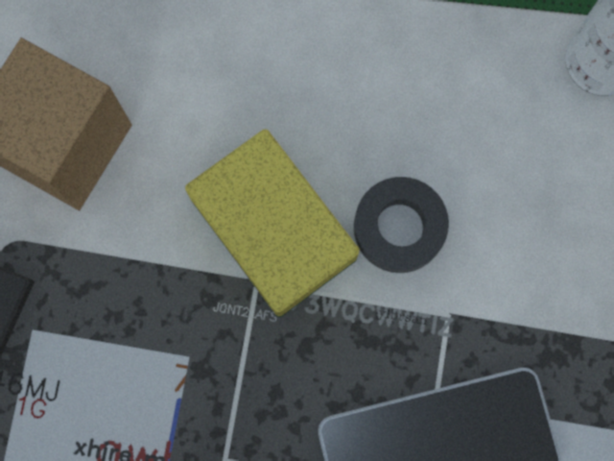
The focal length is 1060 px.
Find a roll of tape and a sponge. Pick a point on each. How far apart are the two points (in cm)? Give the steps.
Roll of tape: pixel (410, 198), depth ≈ 71.1 cm
Sponge: pixel (272, 222), depth ≈ 69.1 cm
Difference in the image plane ≈ 9.3 cm
Depth difference = 71.1 − 69.1 = 2.0 cm
Straight-line distance = √(difference in the image plane² + depth difference²) = √(9.3² + 2.0²) = 9.5 cm
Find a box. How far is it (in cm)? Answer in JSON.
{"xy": [57, 124], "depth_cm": 64.7}
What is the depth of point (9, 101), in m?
0.649
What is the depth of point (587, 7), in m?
1.437
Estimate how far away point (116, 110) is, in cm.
68.9
